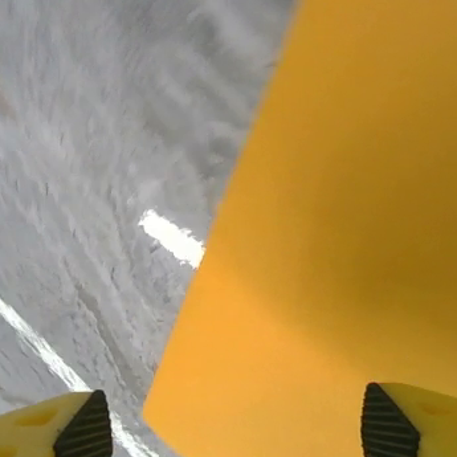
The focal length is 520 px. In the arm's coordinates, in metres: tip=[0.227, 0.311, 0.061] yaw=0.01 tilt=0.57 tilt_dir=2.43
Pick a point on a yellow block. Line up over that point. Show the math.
Yellow block: at (432, 224)
Spot straight below the gripper: (313, 334)
Offset right in the image ≈ 0.029 m
Offset up in the image ≈ 0.030 m
Image right, in the arm's axes = (cos(yaw), sin(yaw)) = (cos(0.01), sin(0.01)) = (1.000, 0.010)
Image up, in the arm's axes = (-sin(yaw), cos(yaw)) = (-0.010, 1.000)
Move = offset right · image right + offset up · image up = 0.029 · (1.000, 0.010) + 0.030 · (-0.010, 1.000) = (0.029, 0.030) m
Target = tip + move = (0.227, 0.311) + (0.029, 0.030) = (0.256, 0.341) m
Length of the move = √(0.029² + 0.030²) = 0.042 m
Already lined up (within 0.02 m)? 0.042 ≥ 0.02, so no
